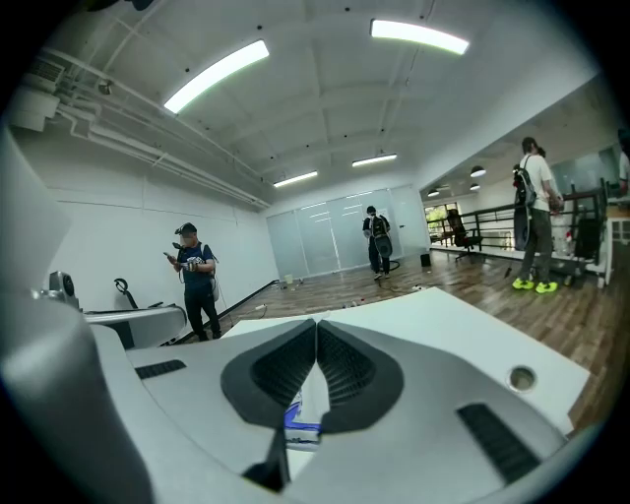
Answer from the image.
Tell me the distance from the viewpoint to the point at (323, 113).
250.3 centimetres

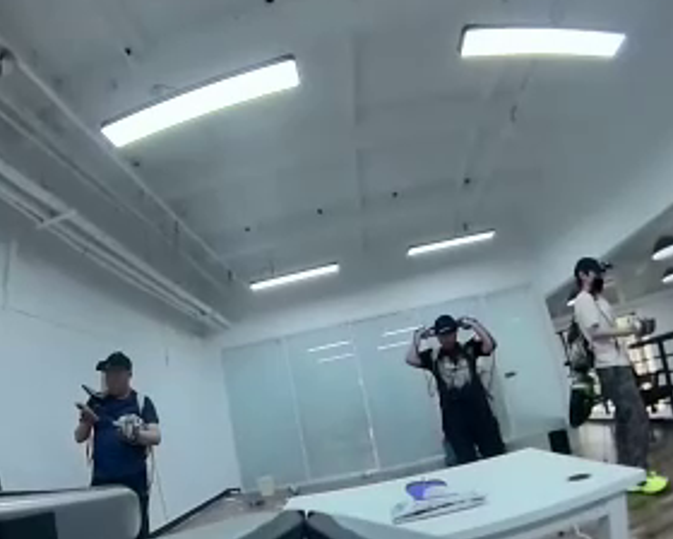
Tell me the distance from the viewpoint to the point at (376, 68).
308.7 centimetres

